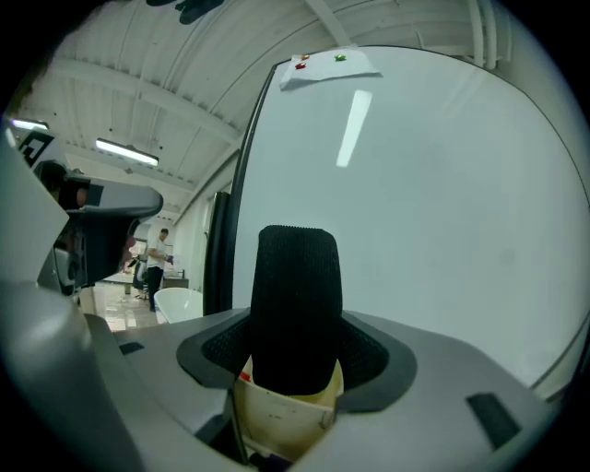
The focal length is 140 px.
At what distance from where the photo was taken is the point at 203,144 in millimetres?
1700

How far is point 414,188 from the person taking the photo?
9.7cm

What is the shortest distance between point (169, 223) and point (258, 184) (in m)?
5.930

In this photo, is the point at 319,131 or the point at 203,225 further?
the point at 203,225

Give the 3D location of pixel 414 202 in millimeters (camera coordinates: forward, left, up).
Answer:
(96, -103, 33)

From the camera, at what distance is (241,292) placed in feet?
0.482

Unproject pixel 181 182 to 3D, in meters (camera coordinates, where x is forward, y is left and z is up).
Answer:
(2.440, 2.513, 1.285)

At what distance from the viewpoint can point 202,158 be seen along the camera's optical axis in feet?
6.484

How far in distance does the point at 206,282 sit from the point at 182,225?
450.0 centimetres

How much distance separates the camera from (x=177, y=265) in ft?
10.341

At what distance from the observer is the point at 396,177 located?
0.343ft

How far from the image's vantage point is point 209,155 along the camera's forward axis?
6.362 ft

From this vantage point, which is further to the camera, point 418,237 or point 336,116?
point 336,116

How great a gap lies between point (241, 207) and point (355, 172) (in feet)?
0.436

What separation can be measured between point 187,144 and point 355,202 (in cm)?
276.3

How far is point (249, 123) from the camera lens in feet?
0.667

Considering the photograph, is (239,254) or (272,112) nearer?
(239,254)
